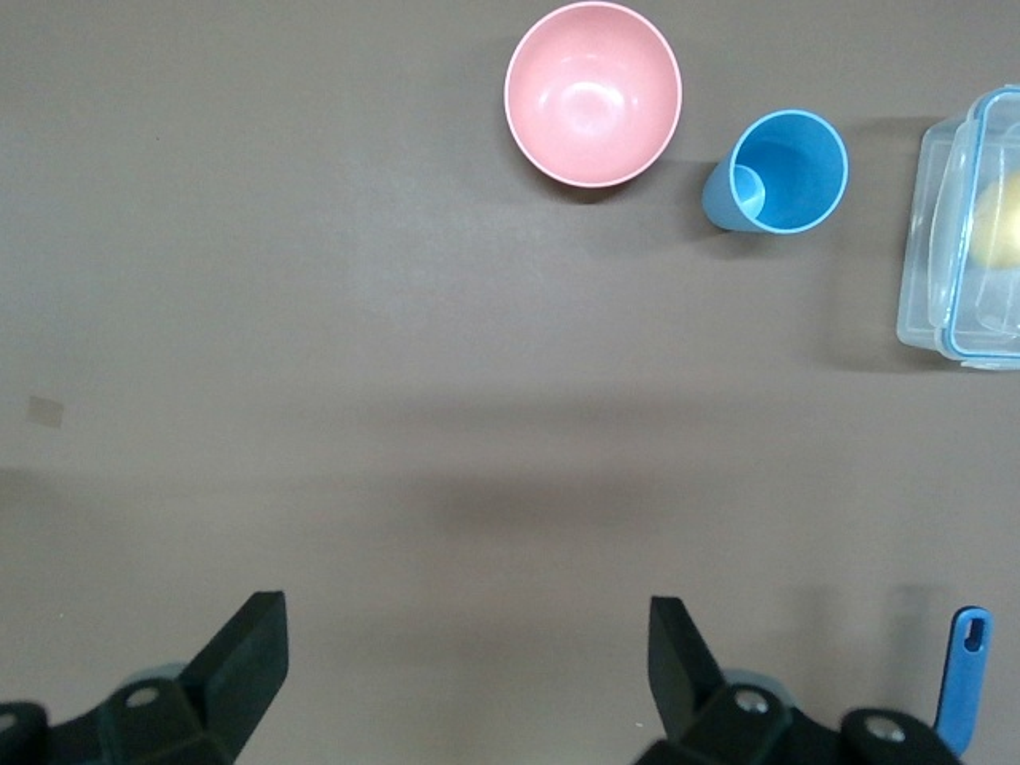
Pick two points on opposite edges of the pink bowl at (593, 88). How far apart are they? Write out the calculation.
Actual size ≈ 13.3 cm
Edges: (529, 158), (656, 30)
Size in pixels = sqrt((656 - 529)^2 + (158 - 30)^2) = 180 px
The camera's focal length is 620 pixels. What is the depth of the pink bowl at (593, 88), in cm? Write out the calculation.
Depth = focal length * actual size / size in pixels = 620 * 13.3 / 180 = 45.8 cm
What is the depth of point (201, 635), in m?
0.577
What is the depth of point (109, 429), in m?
0.549
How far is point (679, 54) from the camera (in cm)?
51.3
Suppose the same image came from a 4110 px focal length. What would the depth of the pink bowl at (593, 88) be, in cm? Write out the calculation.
Depth = focal length * actual size / size in pixels = 4110 * 13.3 / 180 = 303.7 cm
